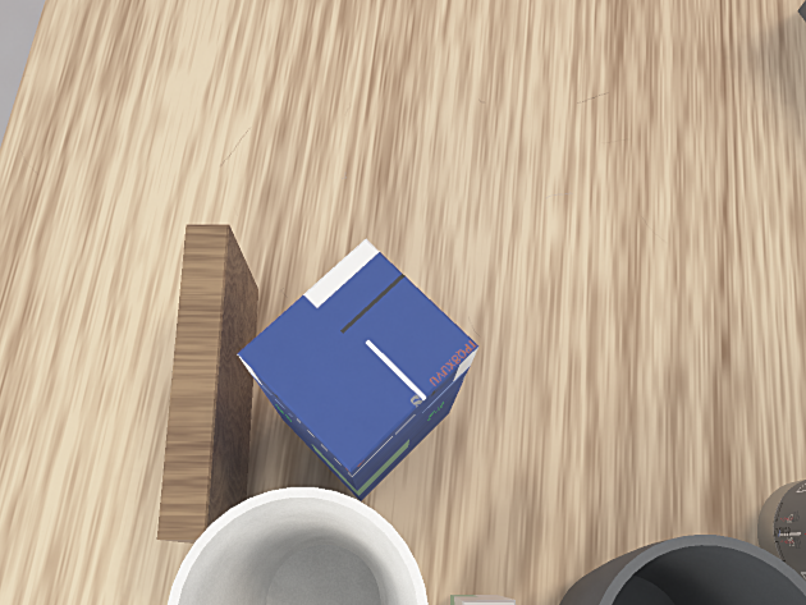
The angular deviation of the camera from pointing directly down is 19 degrees.
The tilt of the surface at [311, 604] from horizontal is 0 degrees.
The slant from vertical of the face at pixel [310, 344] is 90 degrees.
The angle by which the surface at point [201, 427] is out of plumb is 90 degrees.
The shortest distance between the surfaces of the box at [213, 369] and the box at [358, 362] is 0.014m.
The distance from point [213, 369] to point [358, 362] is 0.069m.
